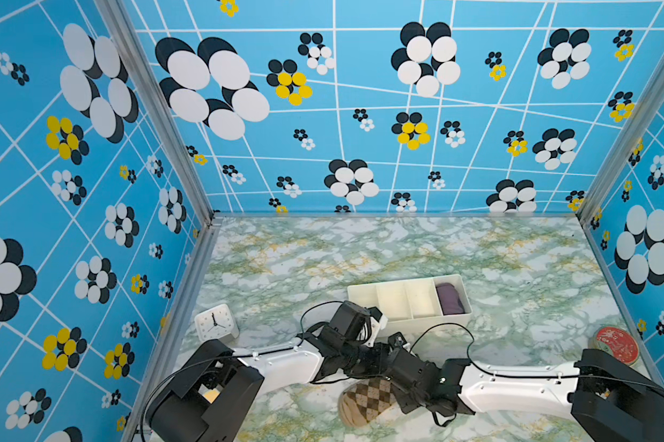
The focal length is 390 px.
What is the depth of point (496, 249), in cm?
113.7
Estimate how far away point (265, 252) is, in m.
1.137
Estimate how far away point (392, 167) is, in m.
1.147
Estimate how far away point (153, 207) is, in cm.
101.0
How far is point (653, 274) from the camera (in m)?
0.975
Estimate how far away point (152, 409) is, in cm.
46.7
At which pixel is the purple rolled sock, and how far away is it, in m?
(449, 299), 0.970 m
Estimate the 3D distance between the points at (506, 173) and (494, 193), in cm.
7.9
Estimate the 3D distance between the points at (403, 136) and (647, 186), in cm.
62.2
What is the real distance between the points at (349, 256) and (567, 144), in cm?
67.1
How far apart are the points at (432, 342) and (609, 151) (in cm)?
71.7
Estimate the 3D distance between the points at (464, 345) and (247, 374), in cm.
61.2
